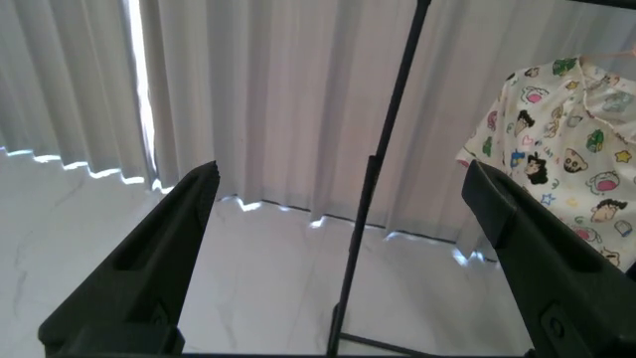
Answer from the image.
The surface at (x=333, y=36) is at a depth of 1.30 m.
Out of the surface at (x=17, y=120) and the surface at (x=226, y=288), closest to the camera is the surface at (x=226, y=288).
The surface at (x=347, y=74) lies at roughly 1.39 m from the camera.
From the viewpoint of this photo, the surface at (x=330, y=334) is 1.20 m away.
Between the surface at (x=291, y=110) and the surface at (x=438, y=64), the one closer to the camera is the surface at (x=438, y=64).
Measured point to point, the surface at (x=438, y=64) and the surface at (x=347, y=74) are 0.37 m apart.
